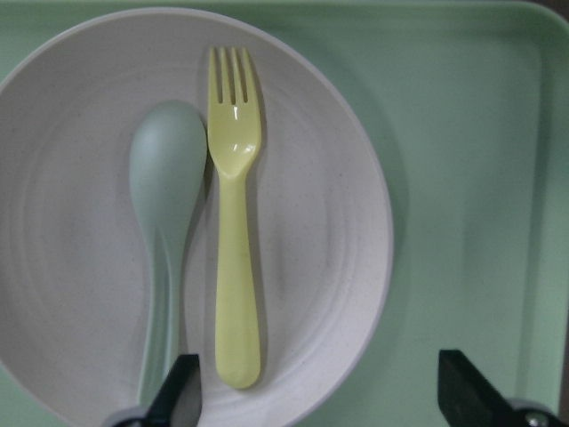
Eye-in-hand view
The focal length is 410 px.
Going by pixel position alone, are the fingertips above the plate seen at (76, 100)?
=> No
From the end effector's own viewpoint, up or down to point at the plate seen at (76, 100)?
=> Up
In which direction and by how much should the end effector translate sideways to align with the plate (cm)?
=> Left: 11.1 cm
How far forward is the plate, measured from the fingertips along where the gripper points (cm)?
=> 4.3 cm
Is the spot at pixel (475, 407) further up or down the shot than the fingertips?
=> Down
